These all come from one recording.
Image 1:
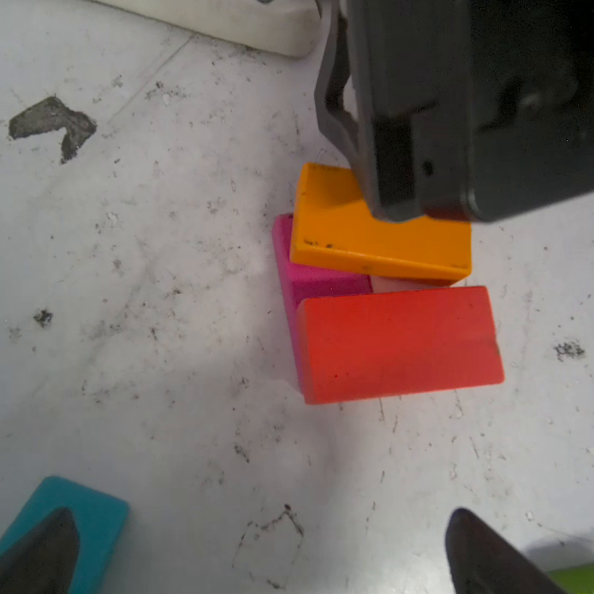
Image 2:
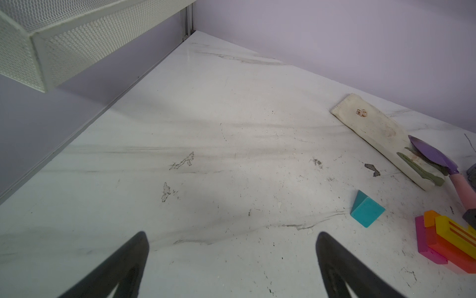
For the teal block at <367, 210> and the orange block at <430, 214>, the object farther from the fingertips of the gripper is the orange block.
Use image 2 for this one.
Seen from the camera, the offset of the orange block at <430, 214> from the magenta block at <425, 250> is 2.9 centimetres to the right, 4.5 centimetres up and 1.8 centimetres forward.
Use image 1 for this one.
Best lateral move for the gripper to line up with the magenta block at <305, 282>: right.
